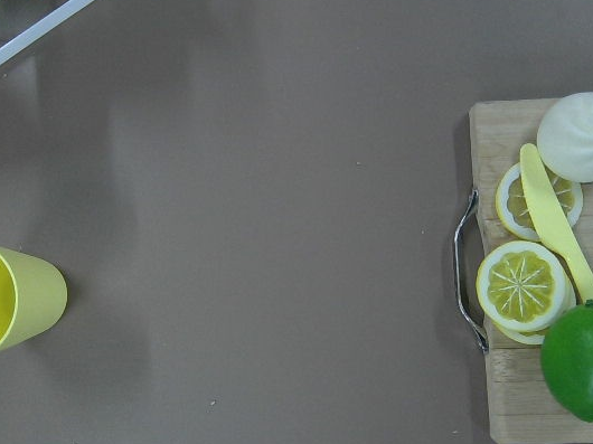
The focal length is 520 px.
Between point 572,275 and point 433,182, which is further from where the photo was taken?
point 433,182

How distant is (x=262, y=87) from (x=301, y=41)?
46 mm

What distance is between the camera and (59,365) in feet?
1.27

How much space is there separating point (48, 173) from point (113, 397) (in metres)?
0.18

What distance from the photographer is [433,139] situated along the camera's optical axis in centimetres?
38.9

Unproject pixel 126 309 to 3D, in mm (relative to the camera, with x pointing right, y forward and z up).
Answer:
(-127, 388, -65)

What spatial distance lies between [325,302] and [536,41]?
250 millimetres

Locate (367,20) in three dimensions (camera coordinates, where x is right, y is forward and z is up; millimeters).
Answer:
(54, 402, 154)

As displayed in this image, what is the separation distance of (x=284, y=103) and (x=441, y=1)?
0.14 metres

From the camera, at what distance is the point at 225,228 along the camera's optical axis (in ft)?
1.28

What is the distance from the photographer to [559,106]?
0.34 meters

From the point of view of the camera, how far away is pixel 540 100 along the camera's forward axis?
0.37 metres

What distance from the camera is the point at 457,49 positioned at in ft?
1.30

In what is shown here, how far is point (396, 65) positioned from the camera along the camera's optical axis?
15.63 inches

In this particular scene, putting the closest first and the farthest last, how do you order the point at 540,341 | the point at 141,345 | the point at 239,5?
the point at 540,341
the point at 141,345
the point at 239,5

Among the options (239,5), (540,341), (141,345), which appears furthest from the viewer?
(239,5)

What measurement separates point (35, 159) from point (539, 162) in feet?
1.22

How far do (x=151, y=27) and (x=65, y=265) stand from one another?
0.645 feet

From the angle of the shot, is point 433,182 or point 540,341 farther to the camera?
point 433,182

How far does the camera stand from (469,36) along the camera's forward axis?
0.40m

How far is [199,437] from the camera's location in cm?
37.4

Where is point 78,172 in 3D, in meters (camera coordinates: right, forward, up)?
(-0.168, 0.402, 0.038)

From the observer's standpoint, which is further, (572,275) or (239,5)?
(239,5)
